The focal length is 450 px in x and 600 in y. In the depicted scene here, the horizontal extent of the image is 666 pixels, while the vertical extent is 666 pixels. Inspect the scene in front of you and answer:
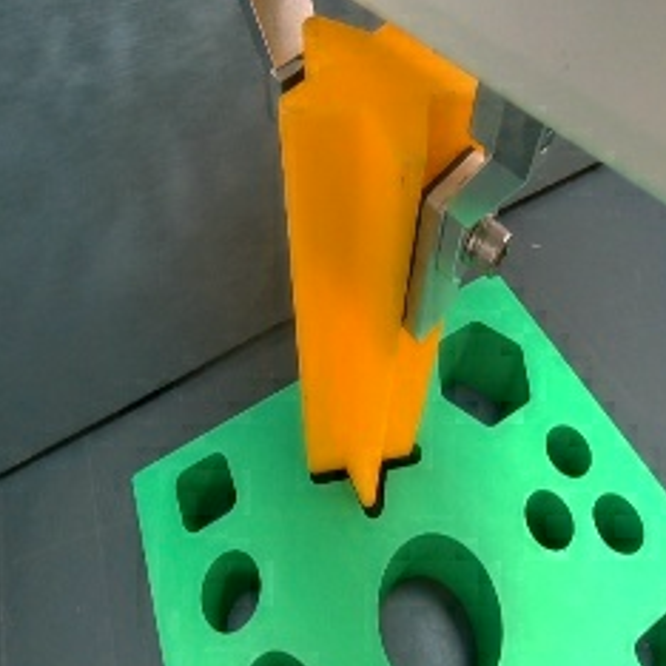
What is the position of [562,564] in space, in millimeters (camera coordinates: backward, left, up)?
(-195, -101, -77)

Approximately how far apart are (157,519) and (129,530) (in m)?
0.063

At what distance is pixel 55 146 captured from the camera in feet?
0.877

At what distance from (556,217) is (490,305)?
0.155 m

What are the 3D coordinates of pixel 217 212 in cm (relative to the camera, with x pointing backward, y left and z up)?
(-30.1, 7.8, 6.1)

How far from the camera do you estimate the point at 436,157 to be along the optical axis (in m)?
0.124

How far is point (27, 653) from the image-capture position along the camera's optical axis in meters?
0.230

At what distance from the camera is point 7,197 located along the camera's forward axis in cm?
26.2

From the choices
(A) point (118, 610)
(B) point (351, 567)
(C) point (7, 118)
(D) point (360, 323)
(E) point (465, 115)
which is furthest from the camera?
(C) point (7, 118)

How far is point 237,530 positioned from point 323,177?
0.444 ft

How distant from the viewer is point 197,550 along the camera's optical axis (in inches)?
8.04

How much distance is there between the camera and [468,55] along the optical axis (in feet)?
0.253

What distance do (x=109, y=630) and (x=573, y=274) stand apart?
0.358 m

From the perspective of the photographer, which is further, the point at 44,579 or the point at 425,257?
the point at 44,579

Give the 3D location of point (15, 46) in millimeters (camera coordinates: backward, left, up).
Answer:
(-257, 184, 125)

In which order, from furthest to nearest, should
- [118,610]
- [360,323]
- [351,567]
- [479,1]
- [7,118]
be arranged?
1. [7,118]
2. [118,610]
3. [351,567]
4. [360,323]
5. [479,1]

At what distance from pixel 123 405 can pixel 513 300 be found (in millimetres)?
254

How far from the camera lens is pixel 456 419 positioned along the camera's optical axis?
231mm

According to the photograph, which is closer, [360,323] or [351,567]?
[360,323]

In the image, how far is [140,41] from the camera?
27.7 cm

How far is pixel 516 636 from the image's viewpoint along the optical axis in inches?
7.17

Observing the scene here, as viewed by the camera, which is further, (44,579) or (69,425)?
(69,425)

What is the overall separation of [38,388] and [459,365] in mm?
265
